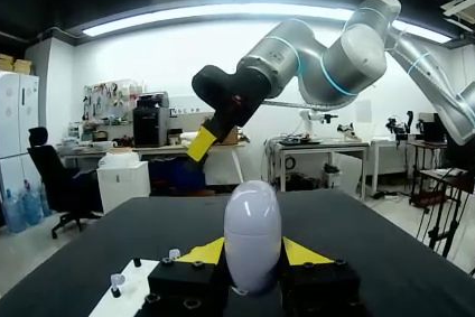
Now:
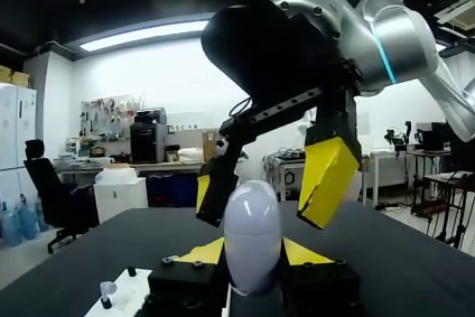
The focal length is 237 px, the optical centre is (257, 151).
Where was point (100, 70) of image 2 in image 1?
[103, 54]
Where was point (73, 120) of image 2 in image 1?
[76, 104]
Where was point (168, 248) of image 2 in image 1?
[172, 240]
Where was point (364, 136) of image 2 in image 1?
[365, 123]
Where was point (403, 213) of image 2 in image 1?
[401, 202]
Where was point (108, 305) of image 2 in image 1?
[117, 294]
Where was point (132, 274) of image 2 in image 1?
[138, 265]
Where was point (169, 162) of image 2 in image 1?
[171, 146]
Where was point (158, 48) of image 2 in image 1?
[161, 32]
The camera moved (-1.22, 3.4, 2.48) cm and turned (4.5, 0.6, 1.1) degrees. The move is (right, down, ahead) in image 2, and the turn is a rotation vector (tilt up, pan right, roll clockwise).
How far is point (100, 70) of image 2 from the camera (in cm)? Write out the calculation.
In image 1: (103, 54)
Lens distortion: too large to triangulate
Estimated depth ≈ 295.0 cm
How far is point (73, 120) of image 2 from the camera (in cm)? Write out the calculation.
In image 1: (76, 104)
Lens distortion: too large to triangulate
Estimated depth ≈ 290.9 cm
